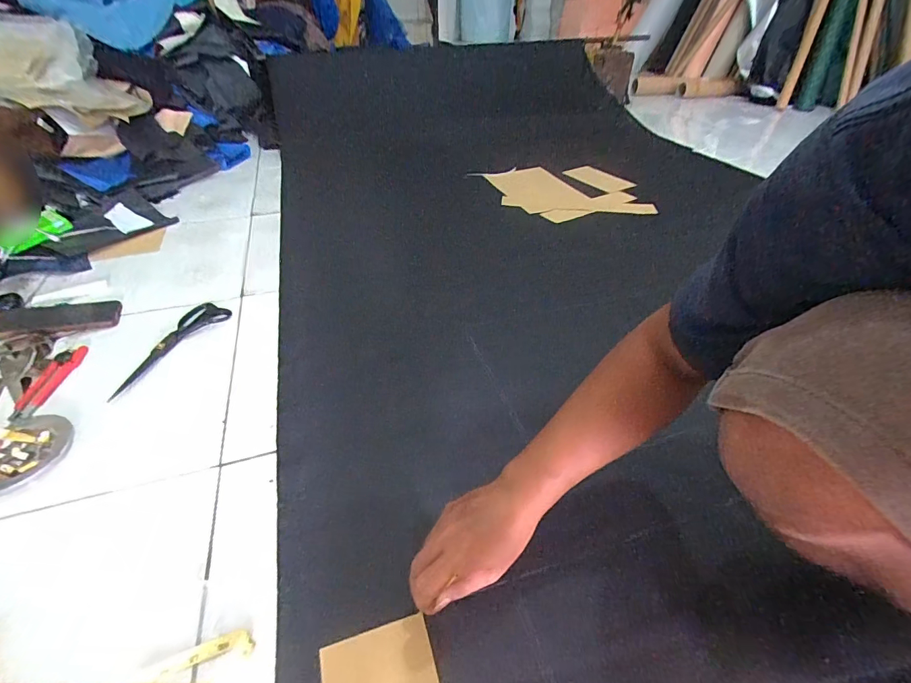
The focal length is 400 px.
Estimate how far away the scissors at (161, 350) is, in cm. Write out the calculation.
Opposite edges: (108, 399), (231, 313)
True size parallel to the image plane: about 26.0 cm
Size in pixels = sqrt((231 - 108)^2 + (399 - 313)^2) = 150 px
Depth = focal length * true size / size in pixels = 400 * 26.0 / 150 = 69.3 cm
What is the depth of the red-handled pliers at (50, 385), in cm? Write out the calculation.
Opposite edges: (82, 345), (13, 421)
True size parallel to the image plane: about 15.7 cm
Size in pixels = sqrt((82 - 13)^2 + (421 - 345)^2) = 103 px
Depth = focal length * true size / size in pixels = 400 * 15.7 / 103 = 61.0 cm
